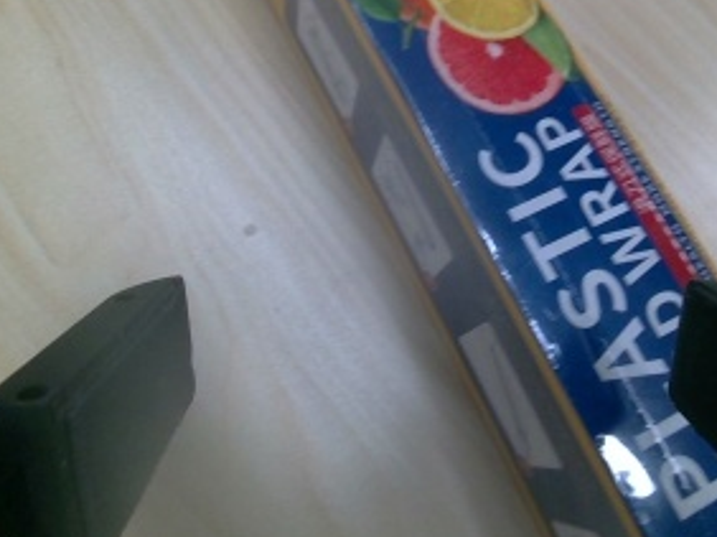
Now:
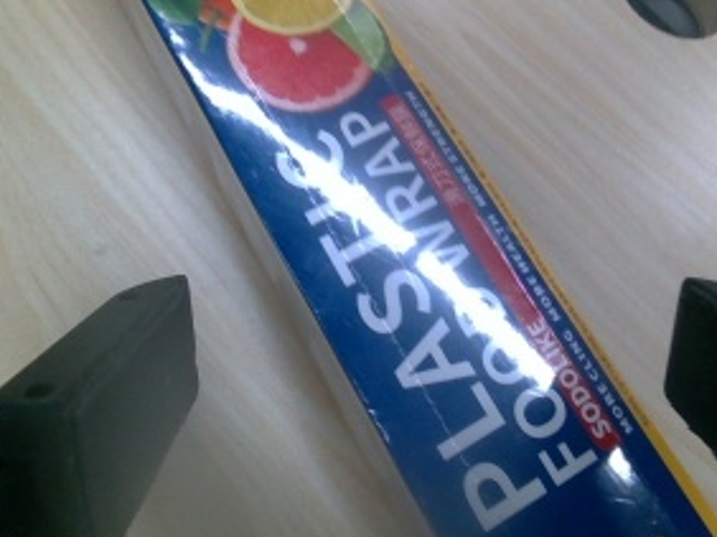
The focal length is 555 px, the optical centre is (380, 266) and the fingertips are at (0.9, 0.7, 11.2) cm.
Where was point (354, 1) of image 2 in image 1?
[540, 11]
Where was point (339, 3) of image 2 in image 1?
[529, 12]
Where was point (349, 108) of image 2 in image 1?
[545, 113]
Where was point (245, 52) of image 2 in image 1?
[445, 52]
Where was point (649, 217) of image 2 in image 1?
out of view
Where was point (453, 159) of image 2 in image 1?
[639, 168]
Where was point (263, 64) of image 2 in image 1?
[462, 65]
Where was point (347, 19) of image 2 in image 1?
[537, 27]
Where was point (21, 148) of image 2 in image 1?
[174, 126]
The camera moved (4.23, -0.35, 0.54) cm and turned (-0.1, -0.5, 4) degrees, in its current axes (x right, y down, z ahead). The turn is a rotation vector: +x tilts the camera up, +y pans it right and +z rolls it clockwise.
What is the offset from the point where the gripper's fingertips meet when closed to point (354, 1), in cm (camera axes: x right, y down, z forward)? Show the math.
In image 1: (540, 11)
Lens distortion: small
With the camera's turn undone = (540, 11) rotated by (0.1, 0.5, -4) degrees = (527, -2)
Shift in x = 527 - 354 = 173 px
Pixels from centre = 527 - 380 = 147 px
Depth = (focal length × move right - pixels from centre × move ahead) / shift = (555 × 4.23 - 147 × 0.54) / 173 = (2347.65 - 79.38) / 173 = 2268.27 / 173 = 13.1 cm
Right of the camera = (x - centre x) × depth / focal length = (354 - 380) × 13.1 / 555 = -0.6 cm
Down from the camera = (y - centre y) × depth / focal length = (1 - 266) × 13.1 / 555 = -6.3 cm
Offset = (right, down, depth) - fingertips = (-0.6, -6.3, 13.1) - (0.9, 0.7, 11.2) = (-1.5, -7.0, 1.9) cm
Between the fingers? no
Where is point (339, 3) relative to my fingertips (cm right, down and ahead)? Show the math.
In image 1: (529, 12)
Lens distortion: small
With the camera's turn undone = (529, 12) rotated by (0.1, 0.5, -4) degrees = (516, 0)
Shift in x = 516 - 339 = 177 px
Pixels from centre = 516 - 380 = 136 px
Depth = (focal length × move right - pixels from centre × move ahead) / shift = (555 × 4.23 - 136 × 0.54) / 177 = (2347.65 - 73.44) / 177 = 2274.21 / 177 = 12.8 cm
Right of the camera = (x - centre x) × depth / focal length = (339 - 380) × 12.8 / 555 = -0.9 cm
Down from the camera = (y - centre y) × depth / focal length = (3 - 266) × 12.8 / 555 = -6.1 cm
Offset = (right, down, depth) - fingertips = (-0.9, -6.1, 12.8) - (0.9, 0.7, 11.2) = (-1.8, -6.8, 1.6) cm
Between the fingers? no
